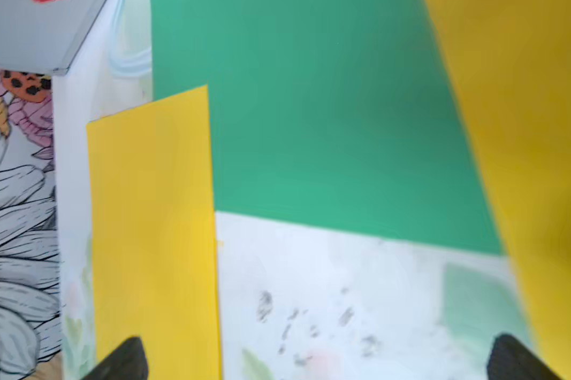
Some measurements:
(1) Advance the TCP 0.072 m along its approach direction: would it remain short of the yellow sheet @ [153, 232]?
Solution: yes
(2) Left/right offset of the yellow sheet @ [153, 232] with respect to the end effector in metres?
Solution: left by 0.130 m
